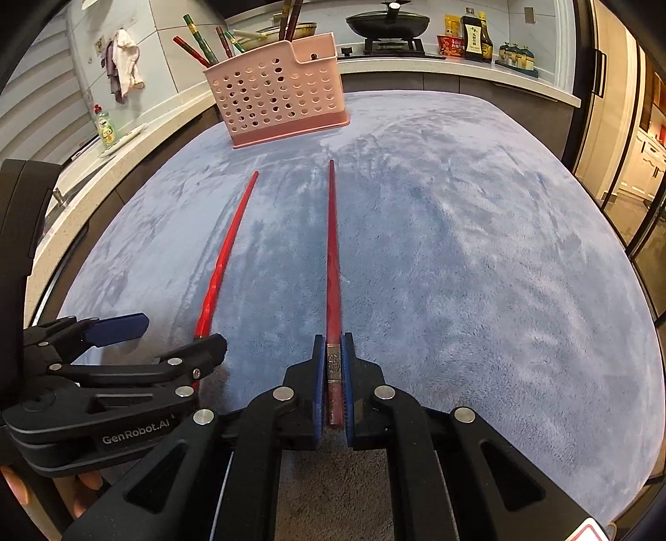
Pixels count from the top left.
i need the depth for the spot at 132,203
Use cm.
I'd say 32.6 cm.
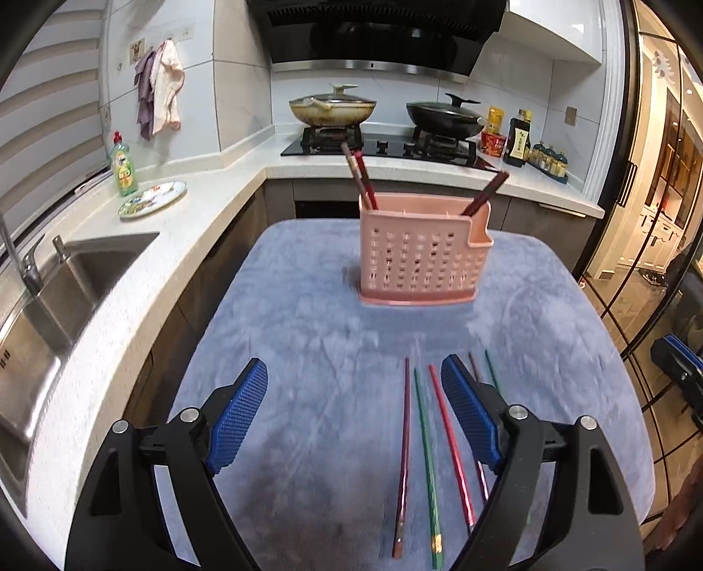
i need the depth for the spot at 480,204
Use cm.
I'd say 28.9 cm.
